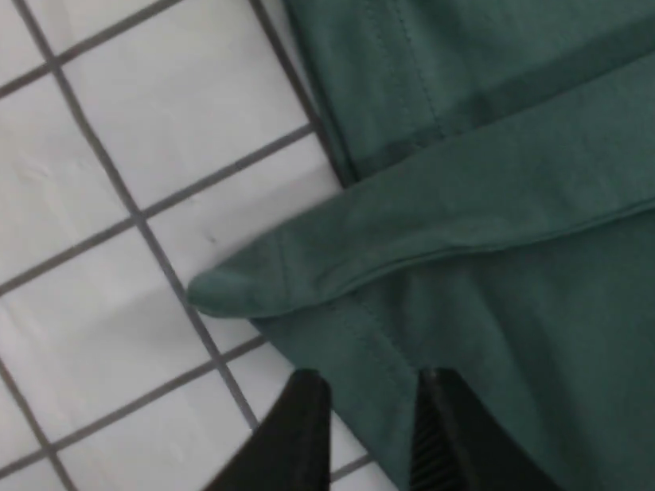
camera to the surface at (121, 109) distance pls
(Unit: inches) Roughly is fine. around 7 in
camera to the surface at (641, 294) distance pls
(Unit: inches) Roughly is fine. around 7 in
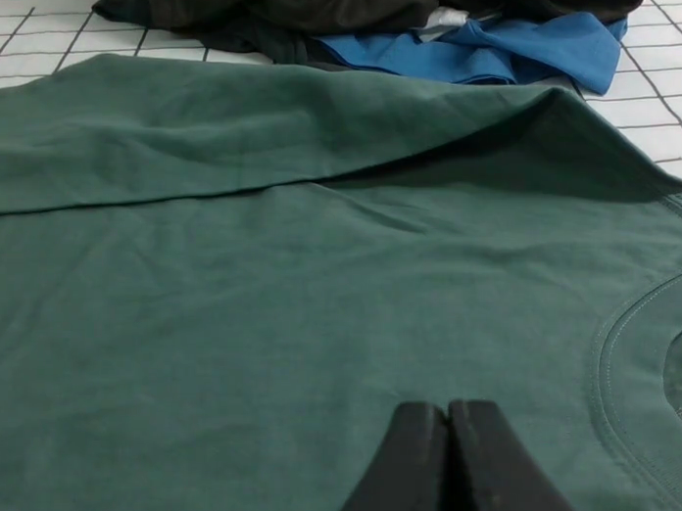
camera to the surface at (131, 262) distance pls
(Unit: inches) Roughly is fine. around 17 in
camera to the surface at (62, 283) distance pls
(Unit: inches) Roughly is fine. around 16 in
